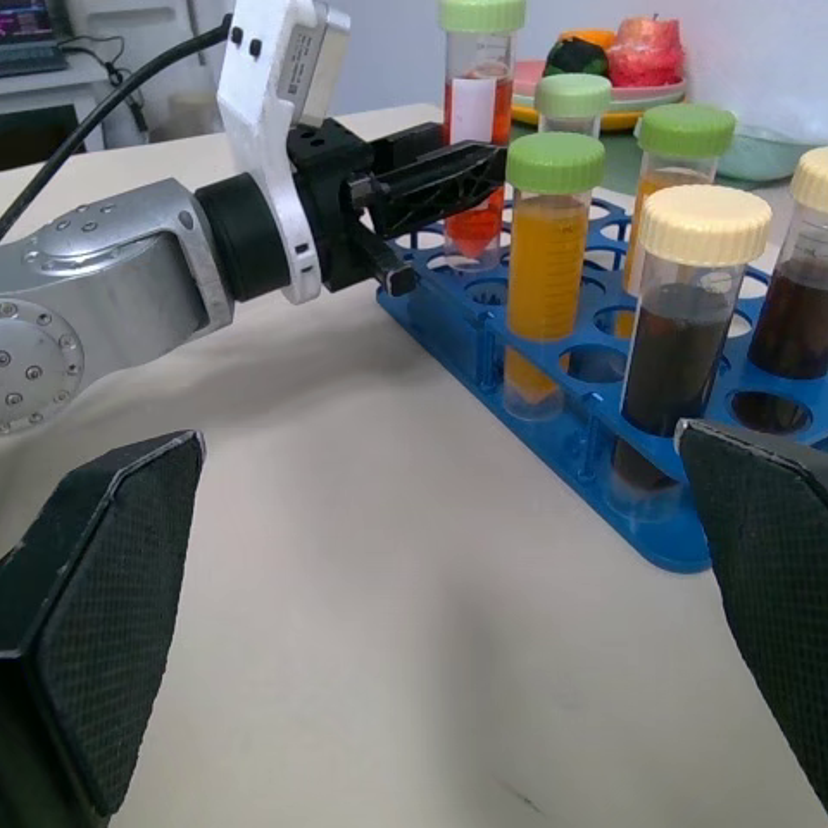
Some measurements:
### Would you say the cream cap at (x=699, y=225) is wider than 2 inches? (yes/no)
no

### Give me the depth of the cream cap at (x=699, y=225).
around 18.6 centimeters

